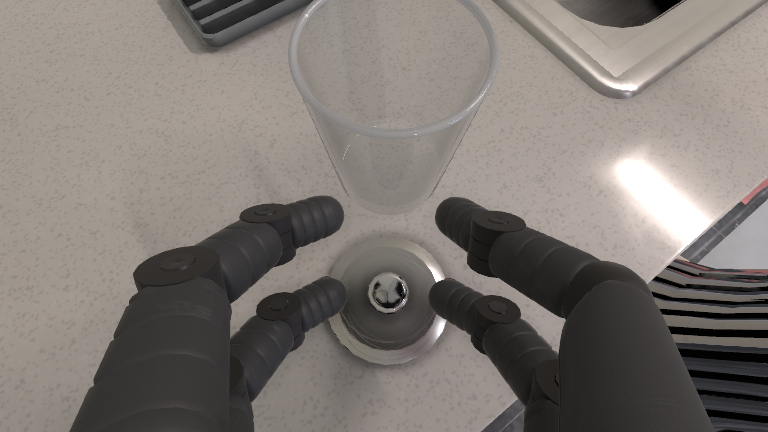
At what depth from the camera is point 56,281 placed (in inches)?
7.39

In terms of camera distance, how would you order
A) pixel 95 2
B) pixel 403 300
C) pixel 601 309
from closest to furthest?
1. pixel 601 309
2. pixel 403 300
3. pixel 95 2

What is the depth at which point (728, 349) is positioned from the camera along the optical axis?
0.560m

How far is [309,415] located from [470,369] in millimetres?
84

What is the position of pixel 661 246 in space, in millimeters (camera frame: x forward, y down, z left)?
(195, 18, -162)

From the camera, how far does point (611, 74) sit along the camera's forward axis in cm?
23.4

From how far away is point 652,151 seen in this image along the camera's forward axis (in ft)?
0.708

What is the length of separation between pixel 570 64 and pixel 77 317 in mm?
345

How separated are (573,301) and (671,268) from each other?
3.244 feet

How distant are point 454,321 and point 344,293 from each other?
0.148ft

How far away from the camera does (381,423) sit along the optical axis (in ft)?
0.540

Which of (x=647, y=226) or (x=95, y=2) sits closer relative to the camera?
(x=647, y=226)

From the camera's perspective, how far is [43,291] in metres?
0.186

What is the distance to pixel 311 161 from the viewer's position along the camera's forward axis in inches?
8.40

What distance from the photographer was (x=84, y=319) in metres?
0.181

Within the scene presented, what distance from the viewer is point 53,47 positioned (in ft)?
0.802

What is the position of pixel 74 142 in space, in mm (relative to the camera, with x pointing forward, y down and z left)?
(218, -48, 202)

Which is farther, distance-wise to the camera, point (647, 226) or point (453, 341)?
point (647, 226)

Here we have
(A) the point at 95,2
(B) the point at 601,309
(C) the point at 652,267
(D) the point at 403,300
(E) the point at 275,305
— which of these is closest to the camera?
(B) the point at 601,309

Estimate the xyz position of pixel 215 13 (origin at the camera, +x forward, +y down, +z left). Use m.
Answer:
(0.240, -0.145, 0.121)

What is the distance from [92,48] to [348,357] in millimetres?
285

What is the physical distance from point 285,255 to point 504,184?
150 mm

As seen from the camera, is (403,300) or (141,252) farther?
(141,252)
